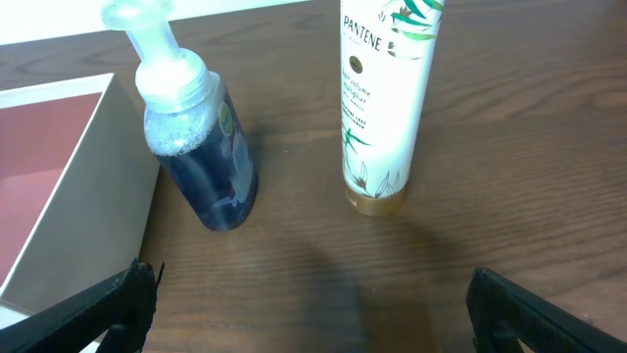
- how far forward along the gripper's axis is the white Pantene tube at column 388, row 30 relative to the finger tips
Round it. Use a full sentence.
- The white Pantene tube at column 388, row 30 lies ahead of the gripper tips, along the gripper axis, by 0.08 m.
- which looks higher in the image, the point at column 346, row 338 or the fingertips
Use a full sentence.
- The fingertips are higher in the image.
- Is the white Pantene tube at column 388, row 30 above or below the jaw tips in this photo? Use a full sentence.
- The white Pantene tube at column 388, row 30 appears above the jaw tips in the photo.
